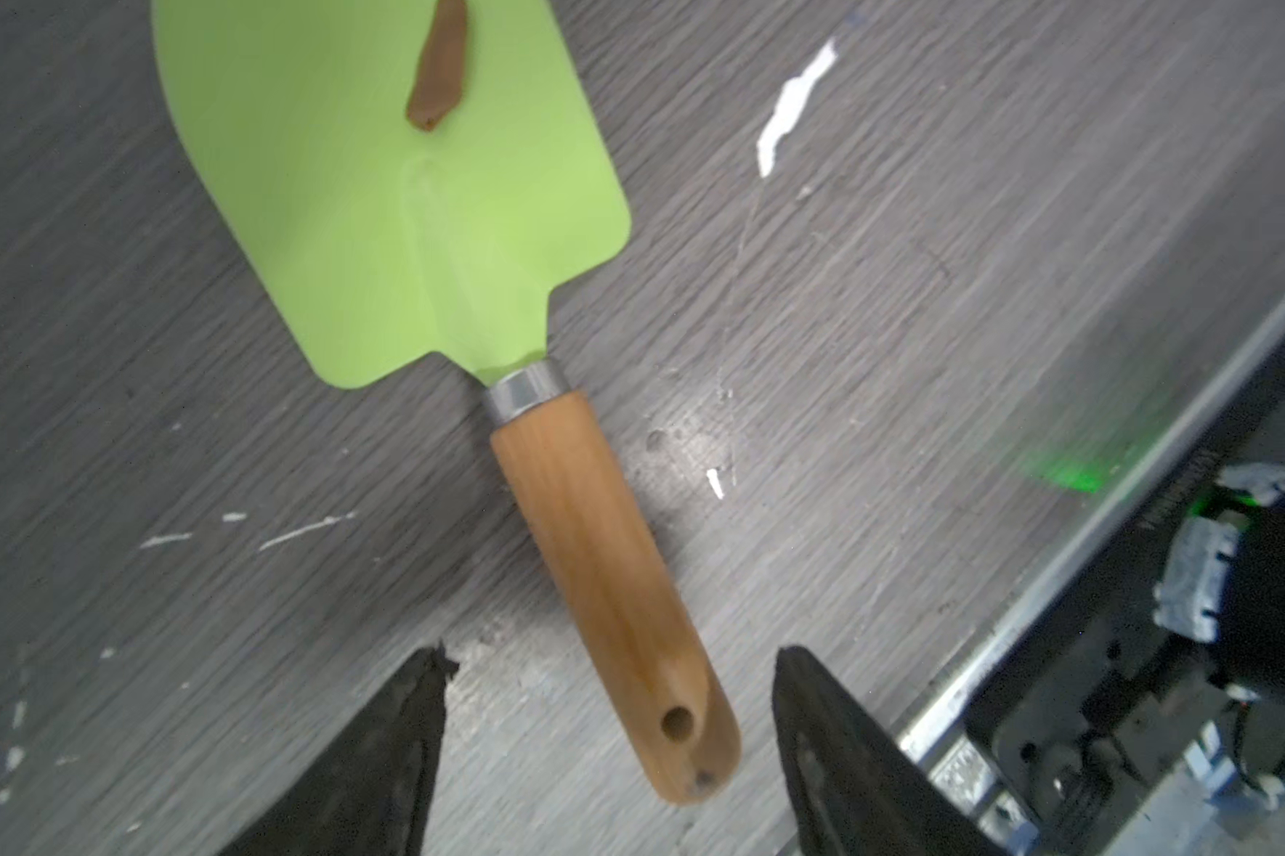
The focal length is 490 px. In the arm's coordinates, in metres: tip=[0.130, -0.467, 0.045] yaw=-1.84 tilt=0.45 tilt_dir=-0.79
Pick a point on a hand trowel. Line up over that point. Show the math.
Hand trowel: pixel (585, 527)
Where the gripper would land: (601, 679)
Gap right in the picture ≈ -0.003 m
Gap up in the picture ≈ 0.029 m
Picture right, in the arm's axes = (cos(yaw), sin(yaw)) = (cos(-1.84), sin(-1.84)) = (-0.266, -0.964)
Picture up, in the arm's axes = (-sin(yaw), cos(yaw)) = (0.964, -0.266)
Move = gap right × picture right + gap up × picture up = -0.003 × (-0.266, -0.964) + 0.029 × (0.964, -0.266) = (0.029, -0.005) m
Target = tip + move = (0.130, -0.467) + (0.029, -0.005) = (0.159, -0.472) m
Distance to move = √(0.029² + (-0.005)²) = 0.029 m
Lined up already (within 0.02 m)? 0.029 ≥ 0.02, so no
